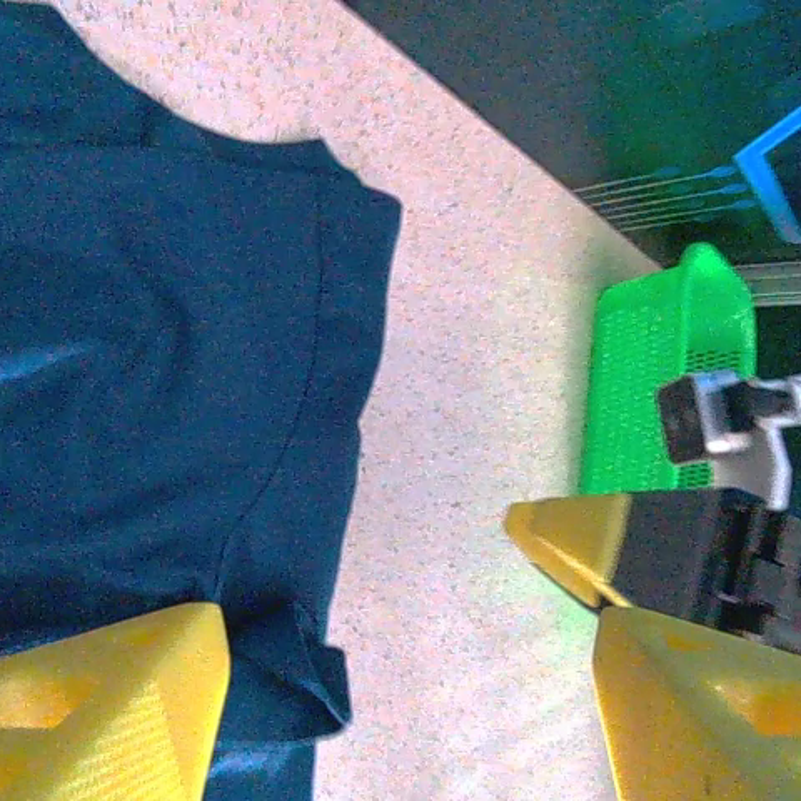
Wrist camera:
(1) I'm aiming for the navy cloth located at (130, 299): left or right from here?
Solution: Left
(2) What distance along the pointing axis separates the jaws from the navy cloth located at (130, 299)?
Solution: 18.4 cm
